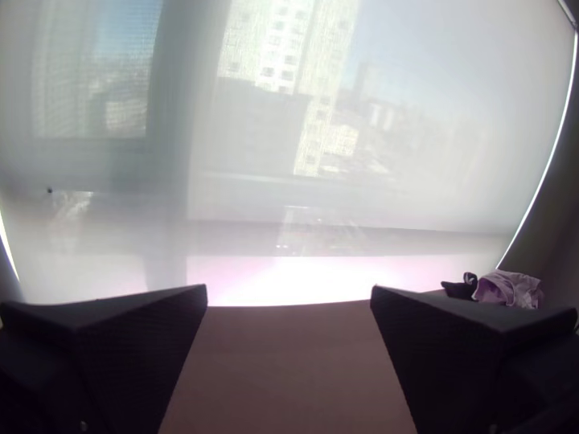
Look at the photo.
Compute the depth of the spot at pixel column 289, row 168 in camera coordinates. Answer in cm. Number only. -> 57.3
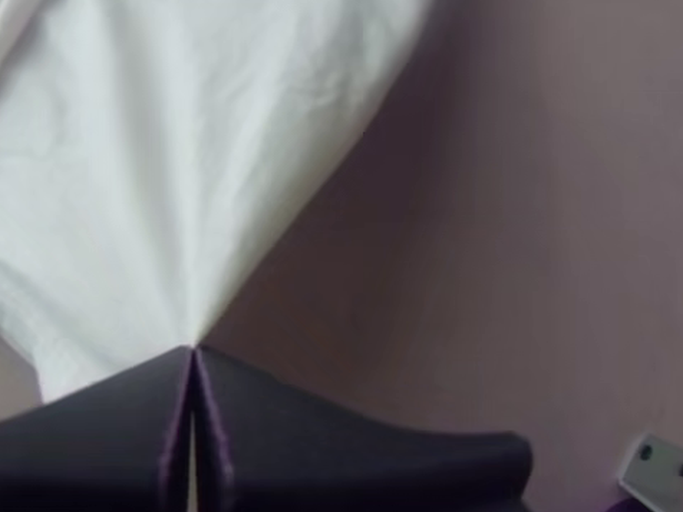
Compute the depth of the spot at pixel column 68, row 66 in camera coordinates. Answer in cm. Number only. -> 19.5
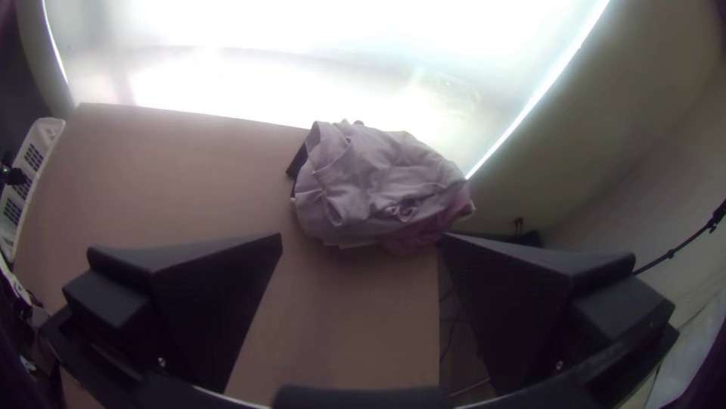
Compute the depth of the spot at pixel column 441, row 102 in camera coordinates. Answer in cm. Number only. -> 69.2
